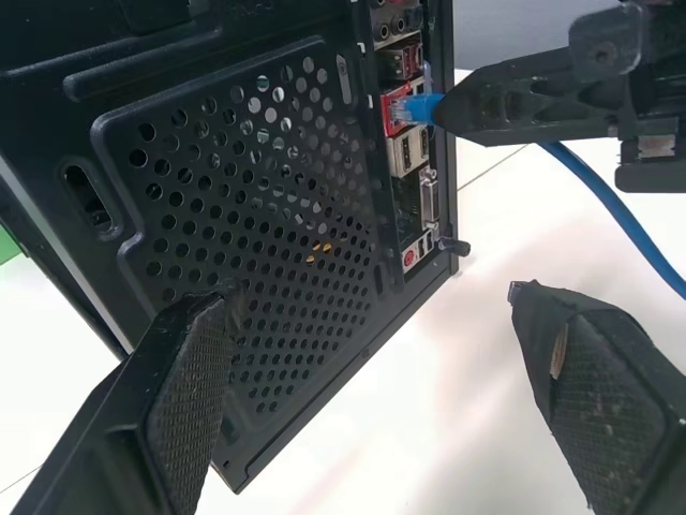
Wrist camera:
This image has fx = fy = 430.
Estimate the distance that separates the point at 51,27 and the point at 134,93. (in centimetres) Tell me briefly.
It's about 2.1 centimeters.

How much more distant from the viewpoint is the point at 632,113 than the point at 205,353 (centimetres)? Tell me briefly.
3.5 centimeters, approximately.

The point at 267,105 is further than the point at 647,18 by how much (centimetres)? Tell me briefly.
About 5.1 centimeters further away.

